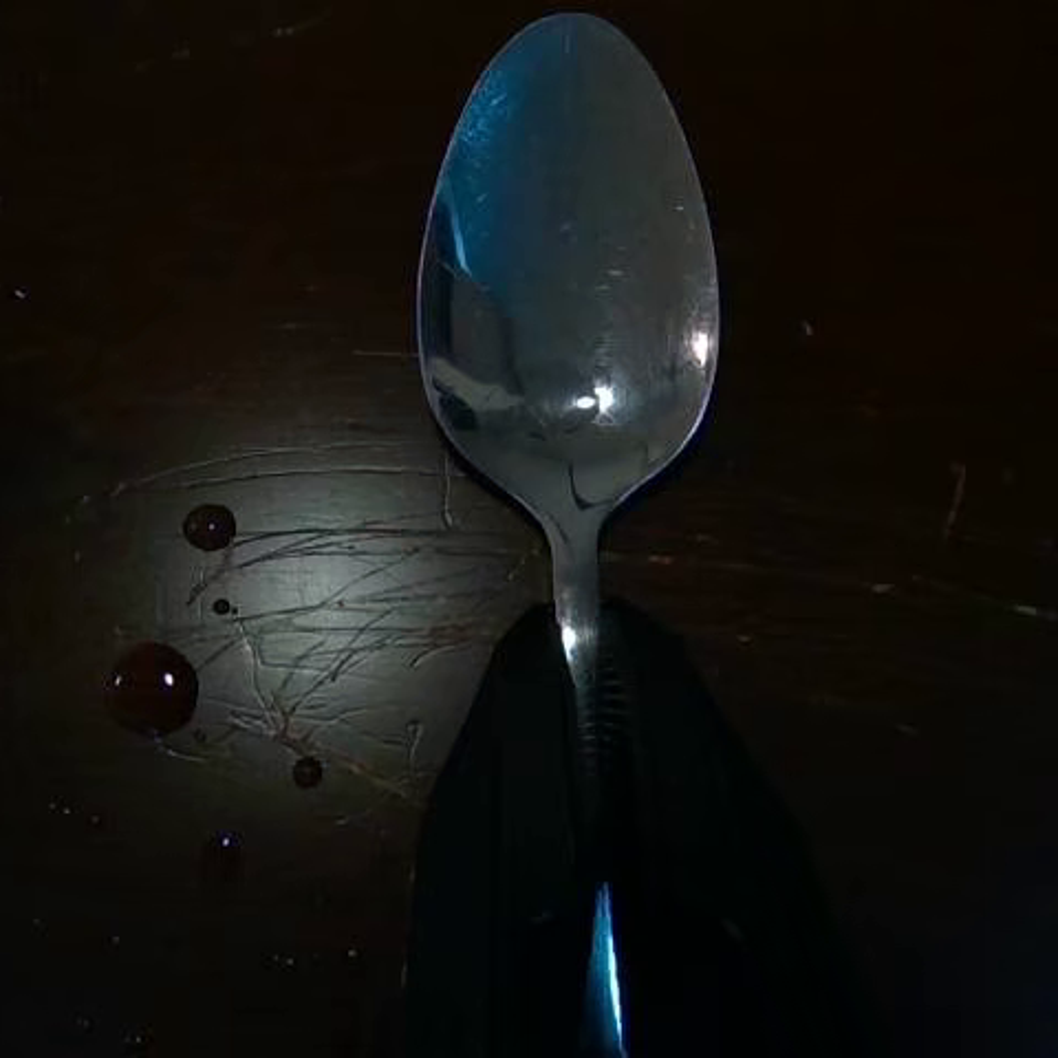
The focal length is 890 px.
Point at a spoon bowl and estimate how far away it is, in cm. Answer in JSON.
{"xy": [576, 267], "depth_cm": 11.0}
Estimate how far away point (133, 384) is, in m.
0.133
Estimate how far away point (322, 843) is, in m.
0.116
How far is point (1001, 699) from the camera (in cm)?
11.2
